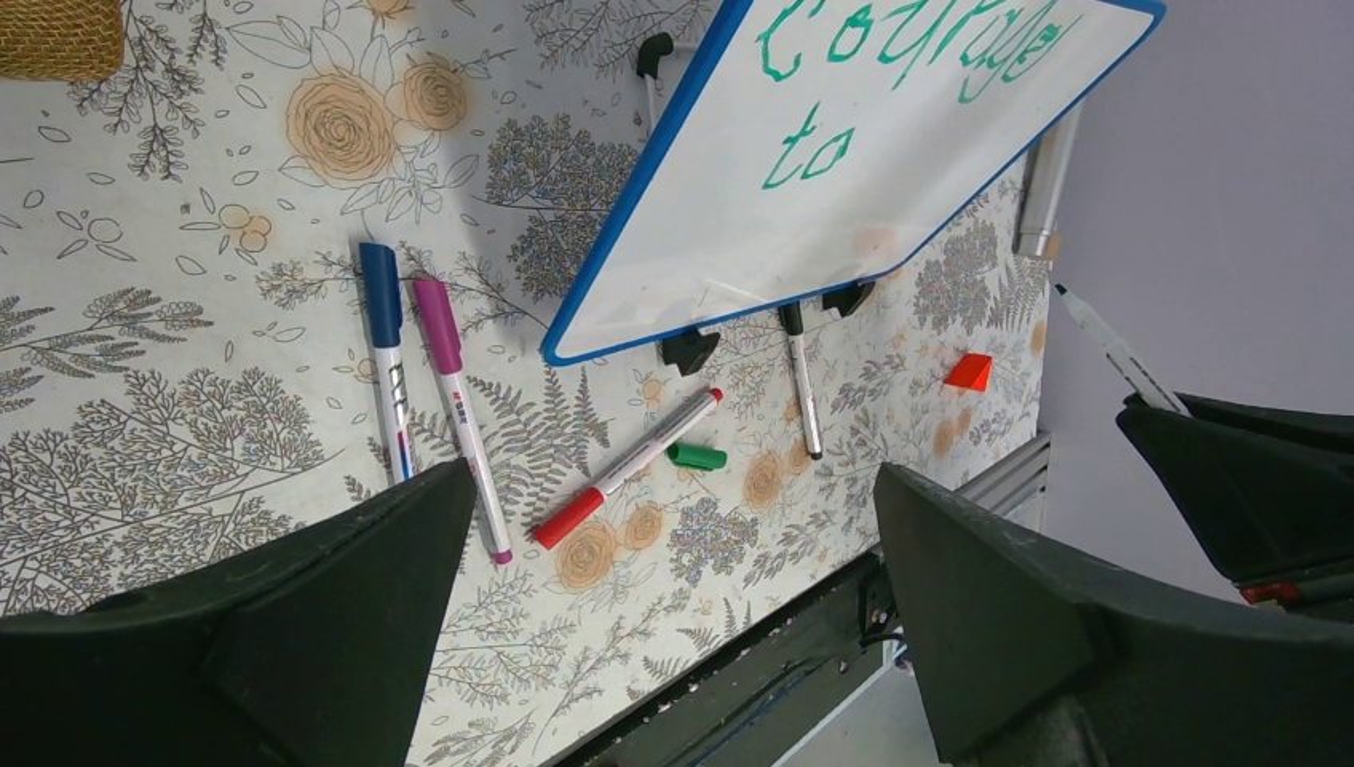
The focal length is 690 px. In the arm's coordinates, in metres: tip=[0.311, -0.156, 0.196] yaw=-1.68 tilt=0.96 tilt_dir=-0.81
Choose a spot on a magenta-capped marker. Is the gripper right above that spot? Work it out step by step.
Magenta-capped marker: at (430, 291)
Going straight down, the gripper lands at: (376, 373)
Offset right in the picture ≈ 0.024 m
Offset up in the picture ≈ 0.033 m
Picture right, in the arm's axes = (cos(yaw), sin(yaw)) = (cos(-1.68), sin(-1.68)) = (-0.109, -0.994)
Picture up, in the arm's axes = (-sin(yaw), cos(yaw)) = (0.994, -0.109)
Move = offset right × picture right + offset up × picture up = 0.024 × (-0.109, -0.994) + 0.033 × (0.994, -0.109) = (0.030, -0.027) m
New position = tip + move = (0.311, -0.156) + (0.030, -0.027) = (0.341, -0.183) m
Length of the move = √(0.030² + (-0.027)²) = 0.040 m
Lined up (within 0.02 m)? 0.040 ≥ 0.02, so no
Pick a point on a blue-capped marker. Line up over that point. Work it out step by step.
Blue-capped marker: at (374, 254)
Going straight down, the gripper lands at: (376, 373)
Offset right in the picture ≈ 0.001 m
Offset up in the picture ≈ 0.047 m
Picture right, in the arm's axes = (cos(yaw), sin(yaw)) = (cos(-1.68), sin(-1.68)) = (-0.109, -0.994)
Picture up, in the arm's axes = (-sin(yaw), cos(yaw)) = (0.994, -0.109)
Move = offset right × picture right + offset up × picture up = 0.001 × (-0.109, -0.994) + 0.047 × (0.994, -0.109) = (0.047, -0.006) m
New position = tip + move = (0.311, -0.156) + (0.047, -0.006) = (0.358, -0.162) m
Length of the move = √(0.047² + (-0.006)²) = 0.047 m
Lined up already (within 0.02 m)? 0.047 ≥ 0.02, so no
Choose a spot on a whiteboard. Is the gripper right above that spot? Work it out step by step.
Whiteboard: at (858, 107)
Going straight down, the gripper lands at: (376, 373)
Offset right in the picture ≈ 0.141 m
Offset up in the picture ≈ 0.103 m
Picture right, in the arm's axes = (cos(yaw), sin(yaw)) = (cos(-1.68), sin(-1.68)) = (-0.109, -0.994)
Picture up, in the arm's axes = (-sin(yaw), cos(yaw)) = (0.994, -0.109)
Move = offset right × picture right + offset up × picture up = 0.141 × (-0.109, -0.994) + 0.103 × (0.994, -0.109) = (0.087, -0.151) m
New position = tip + move = (0.311, -0.156) + (0.087, -0.151) = (0.398, -0.307) m
Length of the move = √(0.087² + (-0.151)²) = 0.174 m
Lined up (within 0.02 m)? 0.174 ≥ 0.02, so no
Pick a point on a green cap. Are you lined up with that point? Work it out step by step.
Green cap: at (693, 456)
Going straight down, the gripper lands at: (376, 373)
Offset right in the picture ≈ 0.179 m
Offset up in the picture ≈ -0.070 m
Picture right, in the arm's axes = (cos(yaw), sin(yaw)) = (cos(-1.68), sin(-1.68)) = (-0.109, -0.994)
Picture up, in the arm's axes = (-sin(yaw), cos(yaw)) = (0.994, -0.109)
Move = offset right × picture right + offset up × picture up = 0.179 × (-0.109, -0.994) + (-0.070) × (0.994, -0.109) = (-0.089, -0.170) m
New position = tip + move = (0.311, -0.156) + (-0.089, -0.170) = (0.222, -0.326) m
Length of the move = √((-0.089)² + (-0.170)²) = 0.192 m
Lined up (within 0.02 m)? 0.192 ≥ 0.02, so no
